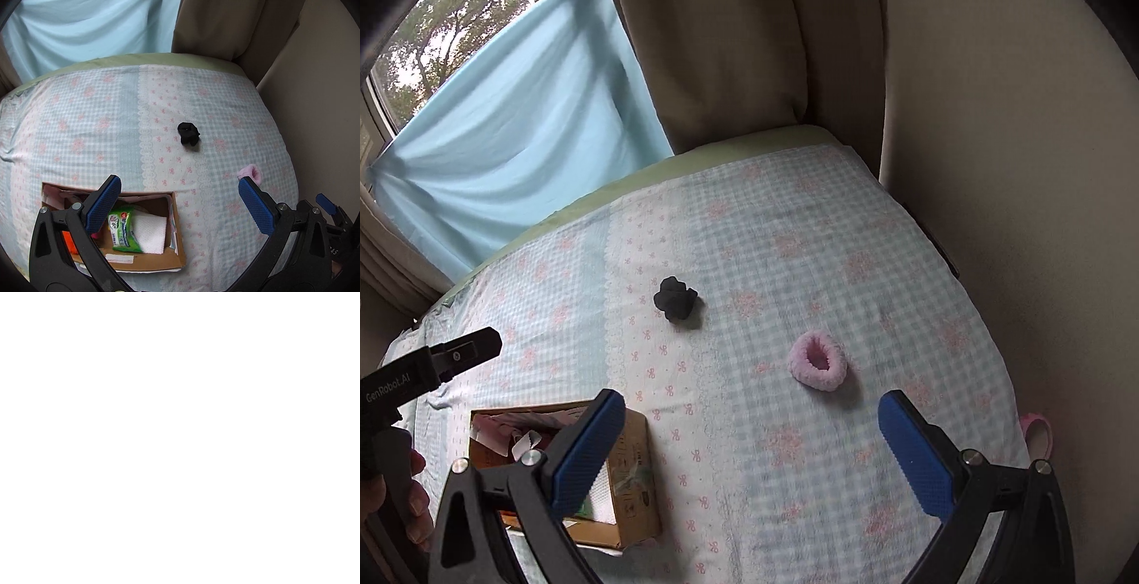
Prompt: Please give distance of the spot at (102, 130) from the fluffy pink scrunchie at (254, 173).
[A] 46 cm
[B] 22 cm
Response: A

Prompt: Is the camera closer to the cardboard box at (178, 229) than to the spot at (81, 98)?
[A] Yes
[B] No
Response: A

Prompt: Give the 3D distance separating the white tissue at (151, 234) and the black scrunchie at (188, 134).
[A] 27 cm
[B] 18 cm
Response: A

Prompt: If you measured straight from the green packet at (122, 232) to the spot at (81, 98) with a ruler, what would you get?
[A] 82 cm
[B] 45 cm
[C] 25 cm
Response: B

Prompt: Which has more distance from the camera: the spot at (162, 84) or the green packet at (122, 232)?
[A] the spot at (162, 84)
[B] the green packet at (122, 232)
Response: A

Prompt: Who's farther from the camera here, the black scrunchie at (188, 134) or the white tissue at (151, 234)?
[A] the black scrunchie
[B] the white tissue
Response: A

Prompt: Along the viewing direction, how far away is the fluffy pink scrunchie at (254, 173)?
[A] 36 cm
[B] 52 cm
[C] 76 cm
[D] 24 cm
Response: A

